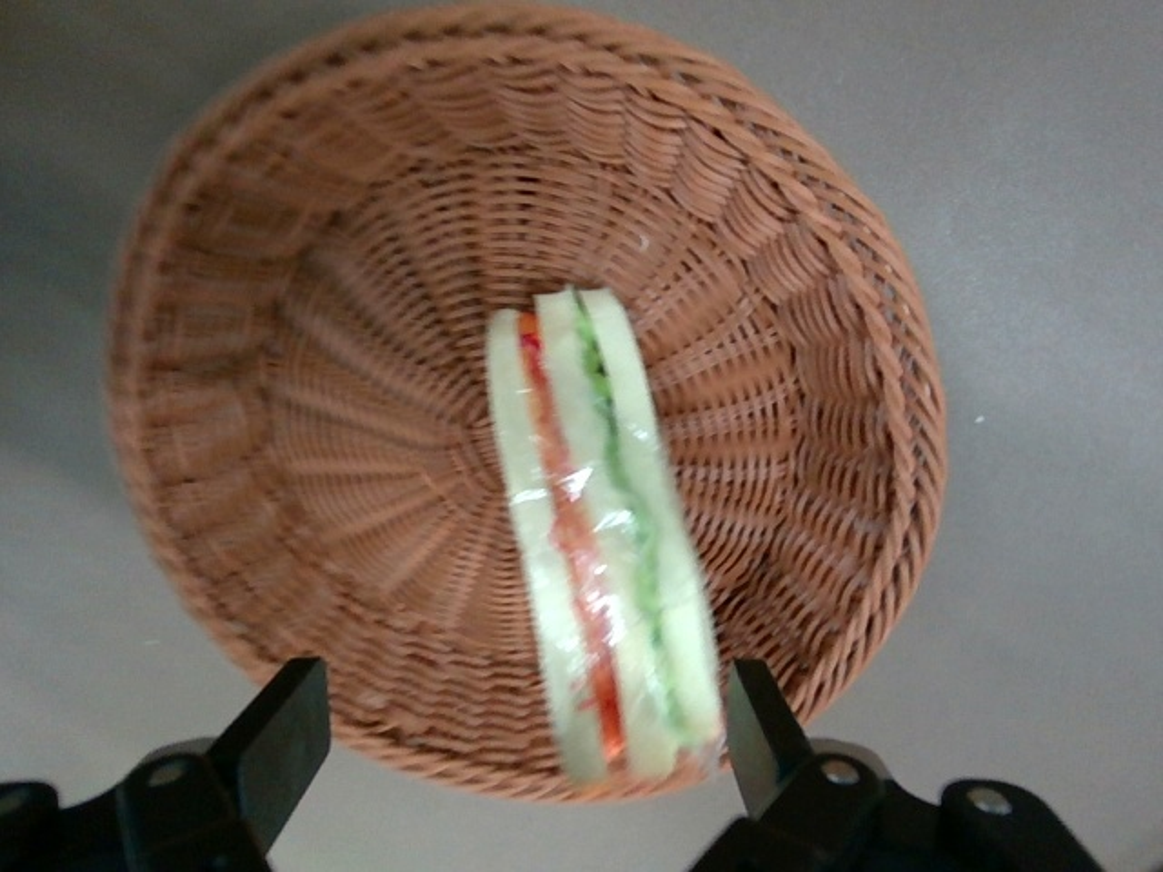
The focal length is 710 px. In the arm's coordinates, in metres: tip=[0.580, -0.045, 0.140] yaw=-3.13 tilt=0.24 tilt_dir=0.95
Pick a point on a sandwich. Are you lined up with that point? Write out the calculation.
Sandwich: at (598, 564)
Where the gripper would land: (560, 587)
Error right in the image ~ 0.010 m
Error up in the image ~ 0.005 m
Image right, in the arm's axes = (cos(yaw), sin(yaw)) = (cos(-3.13), sin(-3.13)) = (-1.000, -0.012)
Image up, in the arm's axes = (-sin(yaw), cos(yaw)) = (0.012, -1.000)
Move = error right * image right + error up * image up = 0.010 * (-1.000, -0.012) + 0.005 * (0.012, -1.000) = (-0.010, -0.005) m
Goal = tip + move = (0.580, -0.045) + (-0.010, -0.005) = (0.570, -0.050) m
Length of the move = sqrt((-0.010)**2 + (-0.005)**2) = 0.011 m
Lined up (within 0.02 m)? 0.011 < 0.02, so yes
